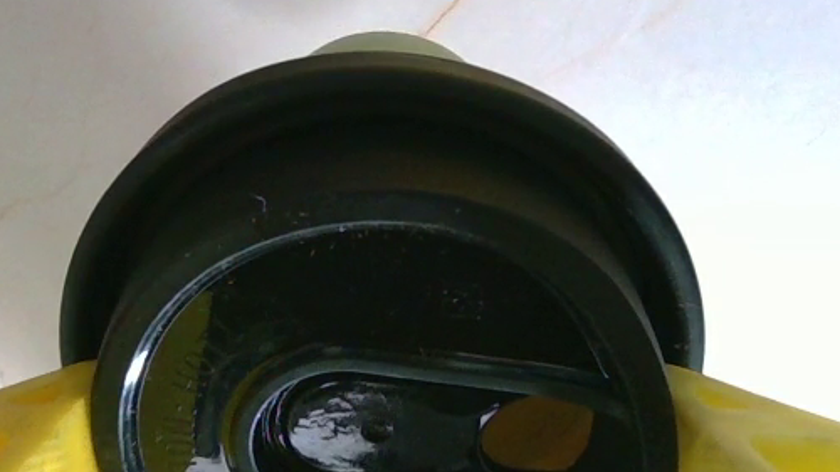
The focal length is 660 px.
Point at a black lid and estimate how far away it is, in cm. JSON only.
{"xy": [367, 254], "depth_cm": 7.8}
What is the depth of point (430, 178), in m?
0.072
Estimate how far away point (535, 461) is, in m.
0.087
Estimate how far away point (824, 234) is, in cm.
23.8
